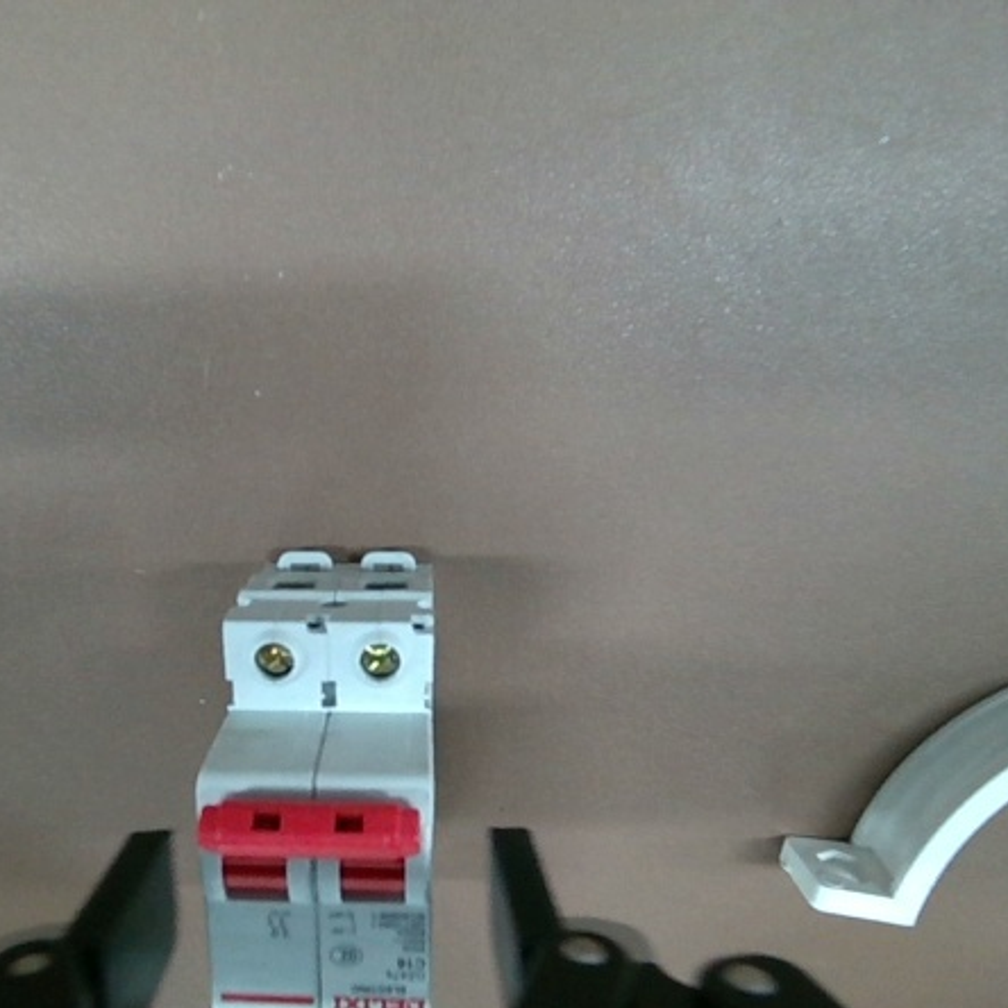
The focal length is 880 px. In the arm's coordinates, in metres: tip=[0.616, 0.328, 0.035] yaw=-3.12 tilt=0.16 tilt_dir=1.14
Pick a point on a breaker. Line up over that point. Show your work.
Breaker: pixel (318, 784)
Going straight down, the gripper lands at: (328, 868)
Error right in the image ≈ 0.003 m
Error up in the image ≈ 0.032 m
Image right, in the arm's axes = (cos(yaw), sin(yaw)) = (cos(-3.12), sin(-3.12)) = (-1.000, -0.022)
Image up, in the arm's axes = (-sin(yaw), cos(yaw)) = (0.022, -1.000)
Move = error right × image right + error up × image up = 0.003 × (-1.000, -0.022) + 0.032 × (0.022, -1.000) = (-0.002, -0.032) m
Target = tip + move = (0.616, 0.328) + (-0.002, -0.032) = (0.614, 0.296) m
Length of the move = √((-0.002)² + (-0.032)²) = 0.032 m
Lined up before the move (within 0.02 m)? 0.032 ≥ 0.02, so no
